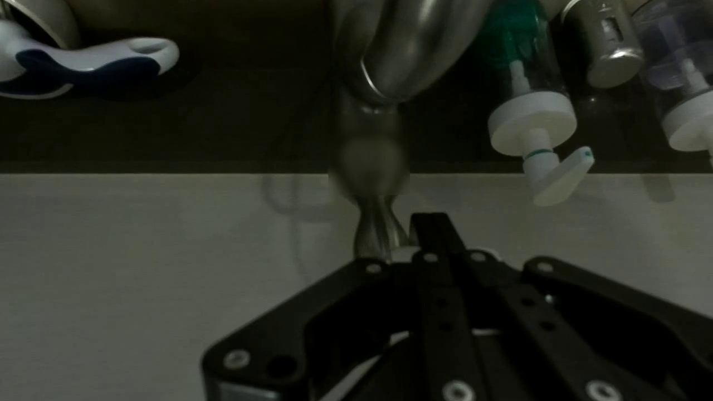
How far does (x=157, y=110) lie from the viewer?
366mm

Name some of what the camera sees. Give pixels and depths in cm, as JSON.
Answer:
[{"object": "lever", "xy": [377, 228], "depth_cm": 22.2}]

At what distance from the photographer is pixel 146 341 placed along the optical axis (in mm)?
331

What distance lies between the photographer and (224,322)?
1.110 feet

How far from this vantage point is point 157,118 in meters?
0.364

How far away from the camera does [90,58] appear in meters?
0.302

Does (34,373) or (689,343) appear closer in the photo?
(689,343)

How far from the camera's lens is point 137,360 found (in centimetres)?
32.7

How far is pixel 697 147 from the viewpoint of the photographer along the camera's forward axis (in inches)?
12.54

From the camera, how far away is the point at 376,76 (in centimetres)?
16.7

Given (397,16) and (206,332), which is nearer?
(397,16)

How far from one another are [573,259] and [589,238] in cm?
2.5

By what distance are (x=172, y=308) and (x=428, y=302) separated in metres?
0.301

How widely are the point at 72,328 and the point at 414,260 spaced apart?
32.9cm

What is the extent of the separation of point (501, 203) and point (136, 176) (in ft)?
1.071

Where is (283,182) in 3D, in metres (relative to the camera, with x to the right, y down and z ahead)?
(-0.067, -0.016, 0.366)

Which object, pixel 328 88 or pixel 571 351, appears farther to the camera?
pixel 328 88

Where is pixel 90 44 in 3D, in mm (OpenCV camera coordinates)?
(-225, -132, 342)
